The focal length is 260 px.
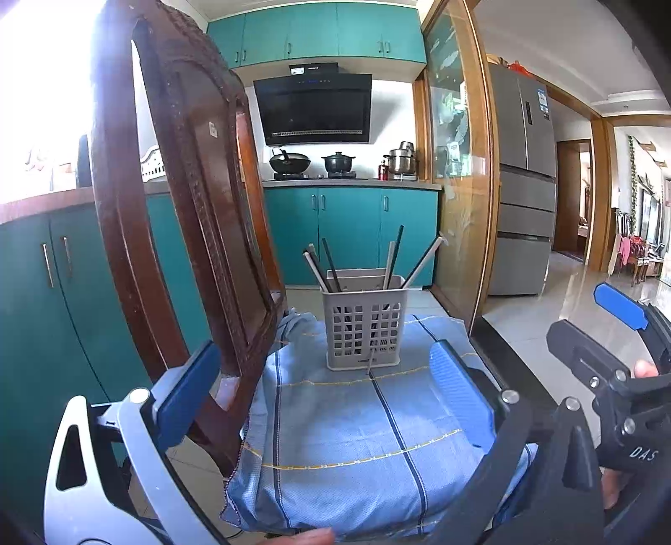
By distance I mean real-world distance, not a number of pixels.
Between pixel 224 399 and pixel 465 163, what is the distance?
1534 mm

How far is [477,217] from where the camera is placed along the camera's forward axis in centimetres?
113.8

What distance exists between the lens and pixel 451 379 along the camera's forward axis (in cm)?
8.6

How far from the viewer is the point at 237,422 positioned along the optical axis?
0.235 metres

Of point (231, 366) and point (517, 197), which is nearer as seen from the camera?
point (231, 366)

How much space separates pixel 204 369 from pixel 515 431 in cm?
11.3

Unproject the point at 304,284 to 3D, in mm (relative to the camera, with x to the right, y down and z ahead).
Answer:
(-143, 104, 1871)

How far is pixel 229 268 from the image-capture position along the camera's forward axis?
12.53 inches

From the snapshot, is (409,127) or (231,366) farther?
(409,127)

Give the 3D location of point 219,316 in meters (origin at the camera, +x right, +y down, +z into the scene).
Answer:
(-0.121, 0.053, 0.278)

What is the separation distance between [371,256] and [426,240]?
41.2 cm

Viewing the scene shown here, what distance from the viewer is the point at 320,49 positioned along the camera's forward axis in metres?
1.380

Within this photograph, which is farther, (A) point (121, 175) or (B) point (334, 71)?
(B) point (334, 71)

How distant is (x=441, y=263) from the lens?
5.432ft

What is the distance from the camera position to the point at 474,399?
6.8 centimetres

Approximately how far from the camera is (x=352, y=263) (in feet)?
5.898

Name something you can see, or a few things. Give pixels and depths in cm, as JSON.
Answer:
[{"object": "grey basket", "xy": [364, 331], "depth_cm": 40.6}, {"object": "blue cloth", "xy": [357, 440], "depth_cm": 28.0}, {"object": "chair", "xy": [189, 210], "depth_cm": 24.4}]

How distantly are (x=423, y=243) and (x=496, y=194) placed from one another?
74.9cm
